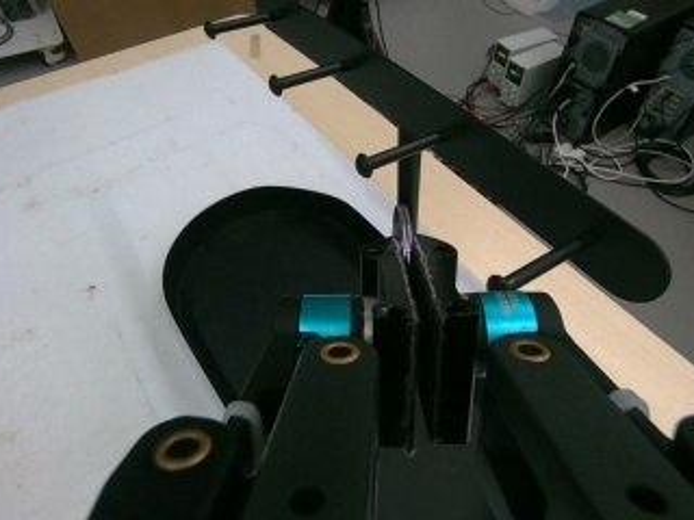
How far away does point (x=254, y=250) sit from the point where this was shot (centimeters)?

approx. 38.4 centimeters

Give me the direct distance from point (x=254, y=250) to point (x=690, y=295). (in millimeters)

approx. 1273 millimeters

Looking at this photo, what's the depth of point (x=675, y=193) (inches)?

approx. 56.0 inches

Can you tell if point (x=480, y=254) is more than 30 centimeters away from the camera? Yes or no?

yes

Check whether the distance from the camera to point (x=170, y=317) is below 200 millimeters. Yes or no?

no

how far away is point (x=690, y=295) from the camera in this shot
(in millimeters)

approx. 1203 millimeters

